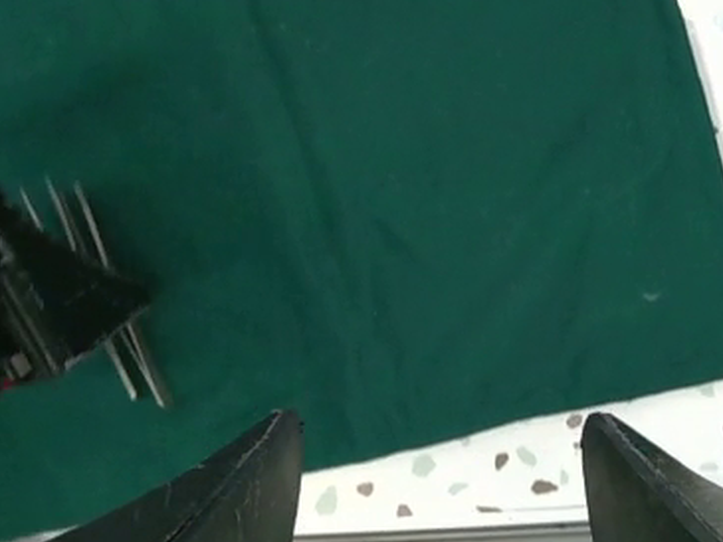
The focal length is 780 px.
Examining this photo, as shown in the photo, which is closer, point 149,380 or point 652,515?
point 652,515

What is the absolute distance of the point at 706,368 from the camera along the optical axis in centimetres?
33.4

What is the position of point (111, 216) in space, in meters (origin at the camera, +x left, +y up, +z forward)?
(0.133, 0.028, 0.441)

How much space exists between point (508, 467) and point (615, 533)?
280 millimetres

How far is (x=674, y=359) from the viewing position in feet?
1.11

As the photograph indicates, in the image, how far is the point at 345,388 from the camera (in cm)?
40.7

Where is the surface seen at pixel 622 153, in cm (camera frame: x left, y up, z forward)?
(-11.5, 5.2, 33.6)

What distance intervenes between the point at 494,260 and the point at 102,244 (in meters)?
0.22

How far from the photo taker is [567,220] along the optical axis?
350 mm

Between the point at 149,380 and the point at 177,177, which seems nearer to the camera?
the point at 177,177

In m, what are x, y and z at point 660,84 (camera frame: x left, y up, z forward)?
(-0.127, 0.080, 0.326)

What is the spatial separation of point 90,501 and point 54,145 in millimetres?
213

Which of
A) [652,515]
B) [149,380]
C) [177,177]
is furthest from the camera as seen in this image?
[149,380]

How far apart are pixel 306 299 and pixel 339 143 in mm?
81

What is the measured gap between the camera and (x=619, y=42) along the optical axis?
0.33m

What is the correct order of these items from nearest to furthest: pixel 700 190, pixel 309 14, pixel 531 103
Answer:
1. pixel 700 190
2. pixel 531 103
3. pixel 309 14

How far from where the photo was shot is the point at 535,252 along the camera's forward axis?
0.36 m

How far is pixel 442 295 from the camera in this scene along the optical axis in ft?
1.24

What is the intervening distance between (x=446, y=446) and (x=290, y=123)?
18.0 centimetres

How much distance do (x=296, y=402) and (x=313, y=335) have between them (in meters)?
0.04

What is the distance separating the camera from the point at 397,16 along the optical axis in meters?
0.36

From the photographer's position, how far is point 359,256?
392 millimetres

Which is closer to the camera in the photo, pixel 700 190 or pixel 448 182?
pixel 700 190
